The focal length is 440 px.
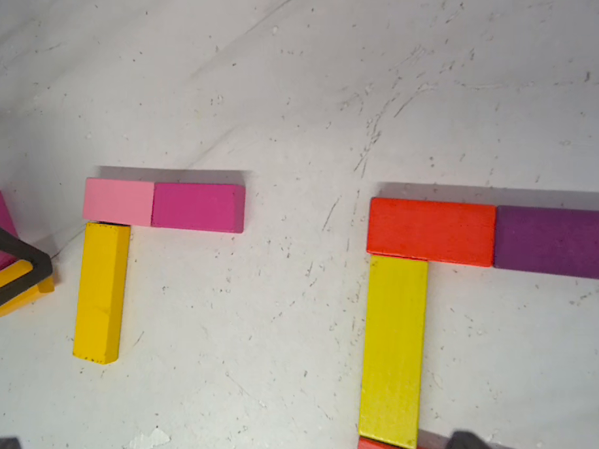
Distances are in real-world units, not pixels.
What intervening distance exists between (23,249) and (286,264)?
184 millimetres

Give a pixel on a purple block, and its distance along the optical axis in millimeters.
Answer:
[573, 245], 226 millimeters

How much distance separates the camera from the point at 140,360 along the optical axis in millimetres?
297

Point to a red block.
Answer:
(432, 232)

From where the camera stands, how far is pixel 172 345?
0.956ft

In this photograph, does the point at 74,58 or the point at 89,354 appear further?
the point at 74,58

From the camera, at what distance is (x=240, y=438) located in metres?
0.276

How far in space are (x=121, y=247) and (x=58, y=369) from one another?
0.358ft

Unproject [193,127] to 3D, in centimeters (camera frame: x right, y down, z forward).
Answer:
(-7.5, -6.3, 29.5)

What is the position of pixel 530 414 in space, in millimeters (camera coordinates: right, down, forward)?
(110, 86, 240)

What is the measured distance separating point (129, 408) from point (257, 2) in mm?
274

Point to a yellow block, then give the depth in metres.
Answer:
(393, 353), 0.242 metres

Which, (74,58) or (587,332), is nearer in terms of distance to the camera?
(587,332)

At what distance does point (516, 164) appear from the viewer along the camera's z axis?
0.246 metres

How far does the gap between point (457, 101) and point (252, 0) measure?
142mm

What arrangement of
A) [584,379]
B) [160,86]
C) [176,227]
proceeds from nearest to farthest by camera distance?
[584,379]
[176,227]
[160,86]

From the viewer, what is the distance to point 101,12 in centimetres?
32.0

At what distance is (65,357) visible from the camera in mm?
315

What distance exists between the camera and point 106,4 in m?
0.319

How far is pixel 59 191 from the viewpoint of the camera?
0.323 meters
